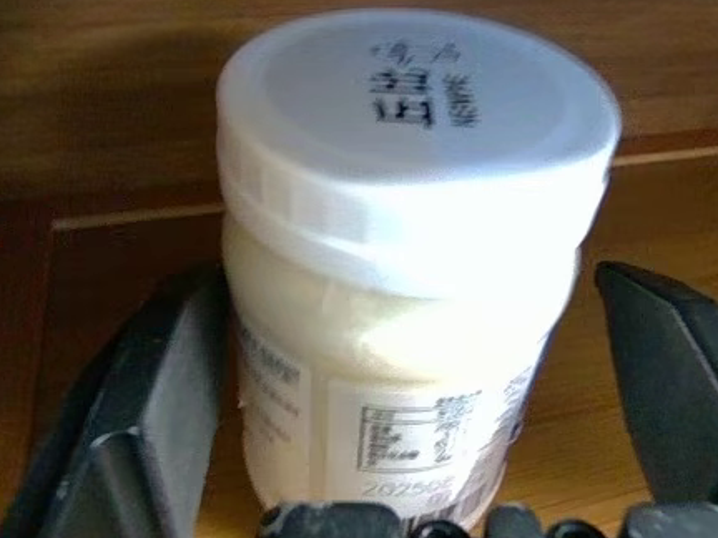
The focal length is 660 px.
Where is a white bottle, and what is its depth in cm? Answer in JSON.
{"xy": [414, 156], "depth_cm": 7.4}
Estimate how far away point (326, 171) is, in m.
0.07
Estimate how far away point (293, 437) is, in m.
0.10
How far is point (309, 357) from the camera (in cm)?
8.7
